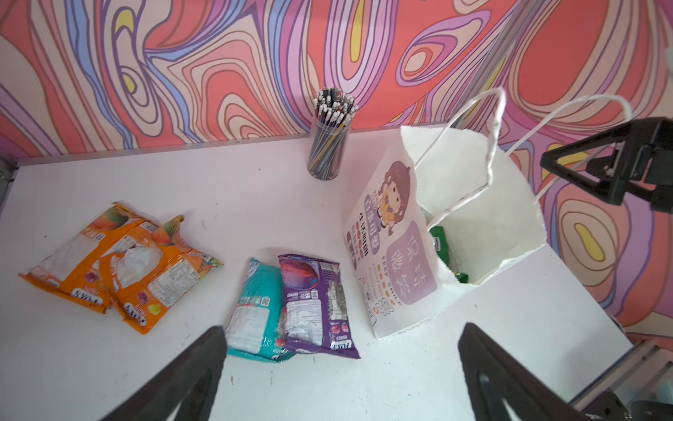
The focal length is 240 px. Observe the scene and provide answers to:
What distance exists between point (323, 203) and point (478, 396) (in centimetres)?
48.4

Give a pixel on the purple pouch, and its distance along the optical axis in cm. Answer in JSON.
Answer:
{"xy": [313, 302], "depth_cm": 36.9}

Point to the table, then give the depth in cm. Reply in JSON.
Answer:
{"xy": [255, 204], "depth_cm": 51.5}

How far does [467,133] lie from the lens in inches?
12.84

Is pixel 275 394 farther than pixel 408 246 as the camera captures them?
Yes

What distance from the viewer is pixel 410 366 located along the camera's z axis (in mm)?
403

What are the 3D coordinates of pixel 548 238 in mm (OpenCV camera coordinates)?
(601, 85, 673)

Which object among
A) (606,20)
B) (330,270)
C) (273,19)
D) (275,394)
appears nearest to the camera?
(275,394)

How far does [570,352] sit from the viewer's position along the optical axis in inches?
18.51

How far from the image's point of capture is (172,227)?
0.394 m

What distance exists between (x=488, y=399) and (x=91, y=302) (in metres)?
0.499

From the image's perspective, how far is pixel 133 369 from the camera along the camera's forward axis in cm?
33.3

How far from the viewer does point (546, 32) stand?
23.60 inches

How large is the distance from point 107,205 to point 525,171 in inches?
40.81

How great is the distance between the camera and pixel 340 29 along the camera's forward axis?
528 mm

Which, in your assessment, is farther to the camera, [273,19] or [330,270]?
[273,19]

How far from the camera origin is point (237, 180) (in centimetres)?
54.0

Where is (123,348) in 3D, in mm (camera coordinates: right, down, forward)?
(-314, 194, 343)

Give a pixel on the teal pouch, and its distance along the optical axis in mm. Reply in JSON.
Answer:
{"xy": [255, 302], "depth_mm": 376}

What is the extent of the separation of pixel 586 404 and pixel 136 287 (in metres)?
0.763
